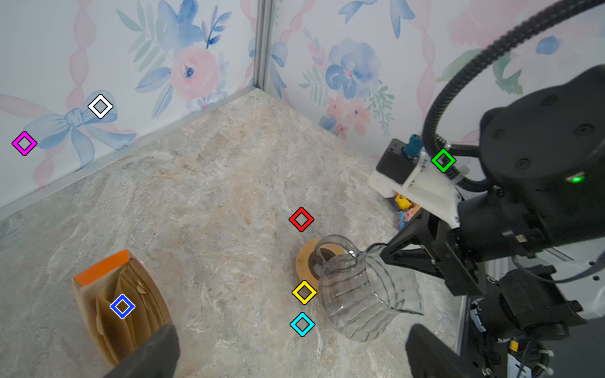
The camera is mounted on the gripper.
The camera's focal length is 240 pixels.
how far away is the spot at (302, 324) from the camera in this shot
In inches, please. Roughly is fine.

15

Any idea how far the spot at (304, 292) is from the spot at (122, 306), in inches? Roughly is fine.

10

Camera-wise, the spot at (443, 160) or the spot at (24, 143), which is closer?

spot at (443, 160)

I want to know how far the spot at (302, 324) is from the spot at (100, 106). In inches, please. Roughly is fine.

21

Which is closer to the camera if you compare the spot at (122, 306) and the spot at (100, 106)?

spot at (122, 306)

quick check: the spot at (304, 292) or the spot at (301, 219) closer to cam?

spot at (304, 292)

